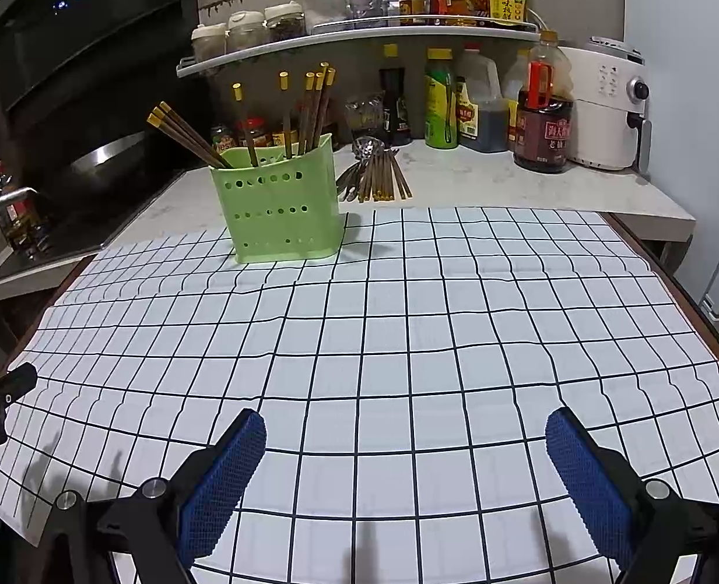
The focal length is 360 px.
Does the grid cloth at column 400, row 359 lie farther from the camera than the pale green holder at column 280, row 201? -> no
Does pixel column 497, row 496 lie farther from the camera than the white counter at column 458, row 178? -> no
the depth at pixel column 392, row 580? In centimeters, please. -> around 16 centimeters
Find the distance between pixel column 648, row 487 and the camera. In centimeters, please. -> around 5 centimeters
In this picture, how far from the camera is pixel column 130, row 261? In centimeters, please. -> around 52 centimeters
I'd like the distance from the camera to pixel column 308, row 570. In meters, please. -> around 0.17 meters
